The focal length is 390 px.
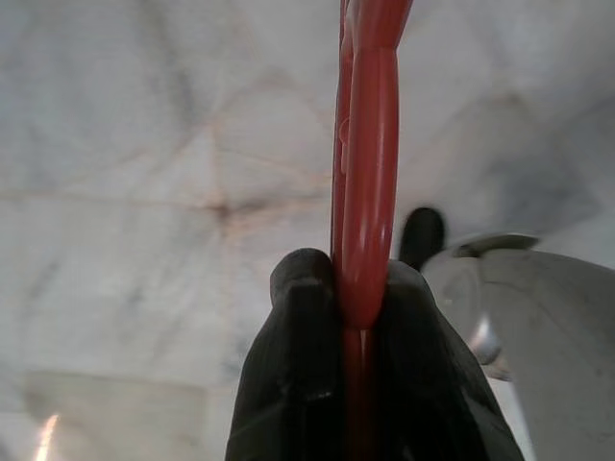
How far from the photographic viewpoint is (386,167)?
6.5 cm

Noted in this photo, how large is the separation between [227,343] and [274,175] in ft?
0.999

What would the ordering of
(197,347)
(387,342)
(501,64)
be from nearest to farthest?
(387,342), (501,64), (197,347)

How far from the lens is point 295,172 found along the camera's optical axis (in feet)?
2.081

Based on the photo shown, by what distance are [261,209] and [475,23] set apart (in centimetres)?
43.9

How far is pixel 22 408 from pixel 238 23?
0.843 meters

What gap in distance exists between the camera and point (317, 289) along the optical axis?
68mm

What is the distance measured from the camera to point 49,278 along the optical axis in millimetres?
705

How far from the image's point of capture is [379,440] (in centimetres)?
6.5

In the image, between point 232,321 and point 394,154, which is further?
point 232,321

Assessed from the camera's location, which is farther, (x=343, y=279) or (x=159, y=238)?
(x=159, y=238)

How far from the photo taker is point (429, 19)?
0.593m

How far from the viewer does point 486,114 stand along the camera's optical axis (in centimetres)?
60.4

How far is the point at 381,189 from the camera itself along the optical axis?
0.065 metres

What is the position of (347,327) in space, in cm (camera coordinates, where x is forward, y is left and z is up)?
(7.0, -0.6, -1.7)

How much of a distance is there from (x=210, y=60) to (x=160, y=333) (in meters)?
0.473

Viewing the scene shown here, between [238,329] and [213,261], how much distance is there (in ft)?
0.417

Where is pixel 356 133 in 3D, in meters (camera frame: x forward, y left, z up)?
(0.065, -0.007, 0.016)

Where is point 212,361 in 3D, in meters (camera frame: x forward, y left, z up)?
(0.692, 0.177, -0.229)

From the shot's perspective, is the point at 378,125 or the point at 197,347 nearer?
the point at 378,125

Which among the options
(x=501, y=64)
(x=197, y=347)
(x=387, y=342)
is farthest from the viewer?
(x=197, y=347)

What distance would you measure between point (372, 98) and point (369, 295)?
0.109 feet

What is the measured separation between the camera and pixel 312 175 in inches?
24.92
